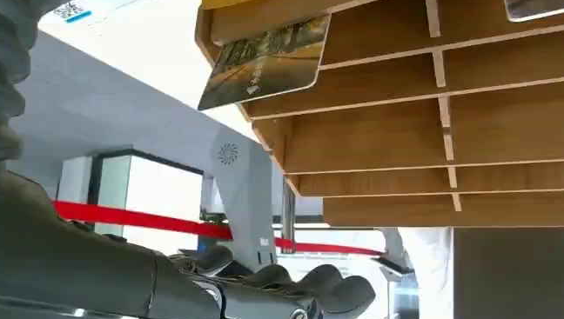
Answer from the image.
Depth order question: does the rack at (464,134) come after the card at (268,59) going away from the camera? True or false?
true
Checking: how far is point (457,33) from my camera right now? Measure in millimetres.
Somewhere near 153mm.
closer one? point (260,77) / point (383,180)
Point (260,77) is closer to the camera.
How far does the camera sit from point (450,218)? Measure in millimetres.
It's roughly 249mm from the lens.
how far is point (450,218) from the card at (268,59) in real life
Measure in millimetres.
About 169mm apart.
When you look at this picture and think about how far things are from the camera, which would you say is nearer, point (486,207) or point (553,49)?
Closer: point (553,49)
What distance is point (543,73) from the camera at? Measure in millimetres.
158mm.
